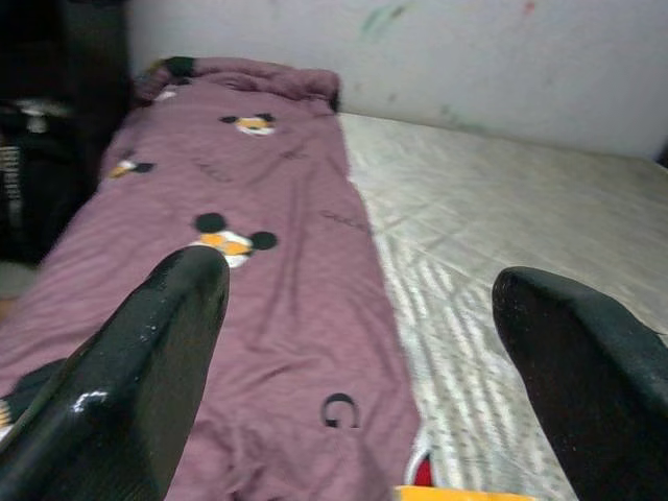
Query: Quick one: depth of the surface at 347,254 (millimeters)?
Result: 694 millimeters
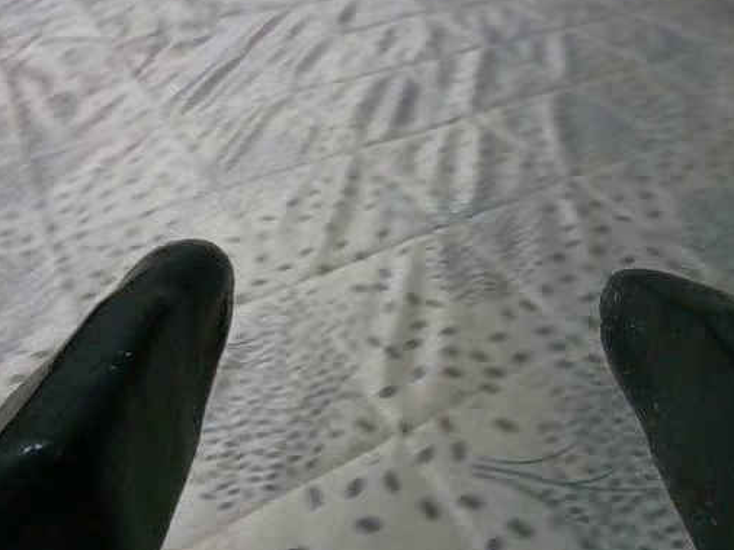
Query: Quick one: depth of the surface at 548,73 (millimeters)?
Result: 485 millimeters
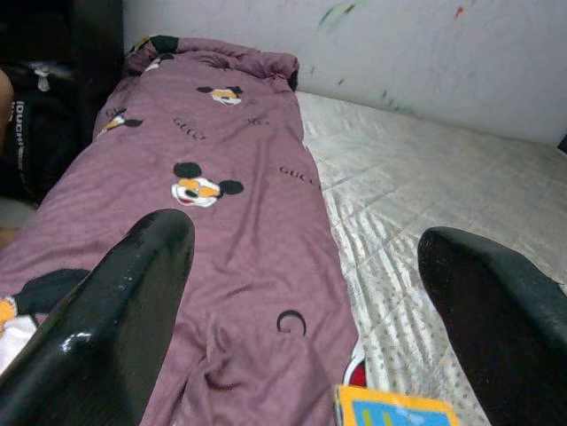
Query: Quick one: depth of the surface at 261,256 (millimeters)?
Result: 556 millimeters
